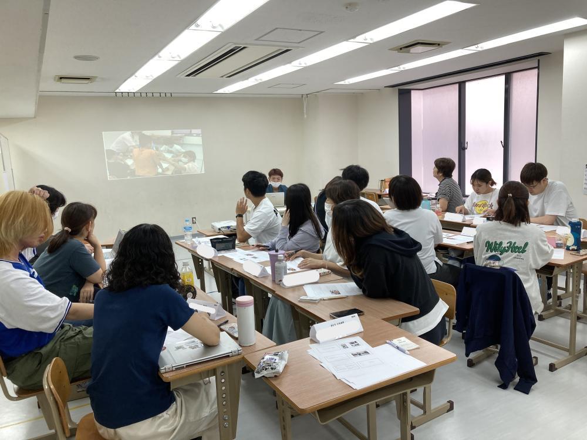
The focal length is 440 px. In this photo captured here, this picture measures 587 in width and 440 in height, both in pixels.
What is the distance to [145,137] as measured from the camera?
8.18 metres

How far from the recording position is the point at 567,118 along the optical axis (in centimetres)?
501

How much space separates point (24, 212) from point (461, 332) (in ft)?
11.2

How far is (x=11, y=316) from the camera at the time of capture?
6.31 feet

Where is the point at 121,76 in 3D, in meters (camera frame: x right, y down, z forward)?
(-2.25, -1.88, 5.72)

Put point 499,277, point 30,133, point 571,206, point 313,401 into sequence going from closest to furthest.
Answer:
point 313,401
point 499,277
point 571,206
point 30,133

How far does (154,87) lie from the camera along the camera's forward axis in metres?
6.96

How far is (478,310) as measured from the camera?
9.54 feet

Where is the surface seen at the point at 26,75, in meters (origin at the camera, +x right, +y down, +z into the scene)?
(-2.37, -1.28, 3.87)

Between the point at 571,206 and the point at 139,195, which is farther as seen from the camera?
the point at 139,195

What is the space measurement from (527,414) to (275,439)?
4.92 ft

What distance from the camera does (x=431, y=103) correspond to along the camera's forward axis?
27.7 ft

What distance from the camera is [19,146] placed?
7211 mm

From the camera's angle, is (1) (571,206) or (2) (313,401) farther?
(1) (571,206)

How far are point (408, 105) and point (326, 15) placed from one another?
5.22 meters

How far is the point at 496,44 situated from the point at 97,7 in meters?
4.33

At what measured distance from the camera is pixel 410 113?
844 centimetres

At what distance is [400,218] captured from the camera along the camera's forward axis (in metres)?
3.39

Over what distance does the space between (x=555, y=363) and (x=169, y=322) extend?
9.12 feet

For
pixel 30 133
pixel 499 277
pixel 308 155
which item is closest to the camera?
pixel 499 277

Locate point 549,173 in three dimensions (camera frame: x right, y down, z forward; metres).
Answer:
(3.56, -0.65, 6.06)

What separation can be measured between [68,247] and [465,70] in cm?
620
